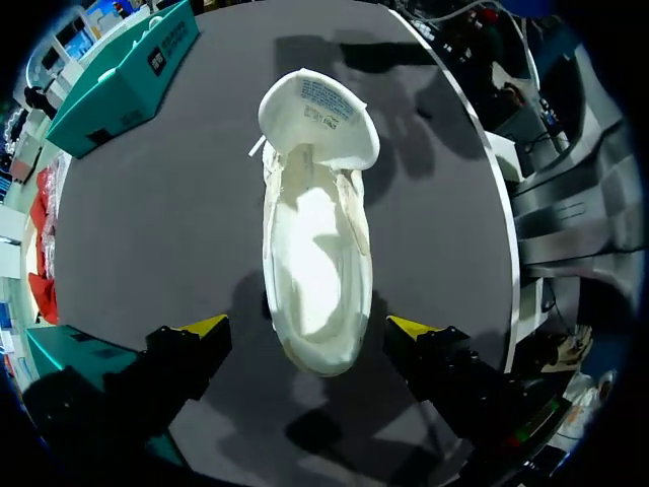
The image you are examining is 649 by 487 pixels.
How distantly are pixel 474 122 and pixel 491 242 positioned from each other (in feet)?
0.834

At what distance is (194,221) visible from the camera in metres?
0.237

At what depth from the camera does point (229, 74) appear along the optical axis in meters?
0.275

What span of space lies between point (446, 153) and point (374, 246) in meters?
0.202

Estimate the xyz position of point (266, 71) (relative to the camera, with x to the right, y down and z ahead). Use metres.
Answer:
(-0.090, -0.299, 0.279)

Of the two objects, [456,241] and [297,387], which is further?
[456,241]

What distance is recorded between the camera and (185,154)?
0.249m

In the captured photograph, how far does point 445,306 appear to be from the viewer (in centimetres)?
23.9

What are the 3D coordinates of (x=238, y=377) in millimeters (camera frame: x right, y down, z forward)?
(-97, 166, 213)

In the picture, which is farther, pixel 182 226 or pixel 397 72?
pixel 397 72

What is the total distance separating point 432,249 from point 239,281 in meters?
0.240

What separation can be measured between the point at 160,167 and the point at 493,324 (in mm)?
572

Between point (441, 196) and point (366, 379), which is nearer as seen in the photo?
point (366, 379)

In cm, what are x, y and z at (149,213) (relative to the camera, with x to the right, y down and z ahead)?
(-23.8, -4.2, 23.4)

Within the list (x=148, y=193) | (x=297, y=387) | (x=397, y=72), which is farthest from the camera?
(x=397, y=72)

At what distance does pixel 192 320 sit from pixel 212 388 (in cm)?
9.6

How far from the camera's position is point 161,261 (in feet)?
0.744

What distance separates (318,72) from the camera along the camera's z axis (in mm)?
283

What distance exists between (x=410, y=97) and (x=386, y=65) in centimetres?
10.2

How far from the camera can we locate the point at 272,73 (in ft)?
0.913

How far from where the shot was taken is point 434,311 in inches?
9.35

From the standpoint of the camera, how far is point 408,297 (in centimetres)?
23.8

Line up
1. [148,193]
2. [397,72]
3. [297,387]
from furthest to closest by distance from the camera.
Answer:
1. [397,72]
2. [148,193]
3. [297,387]
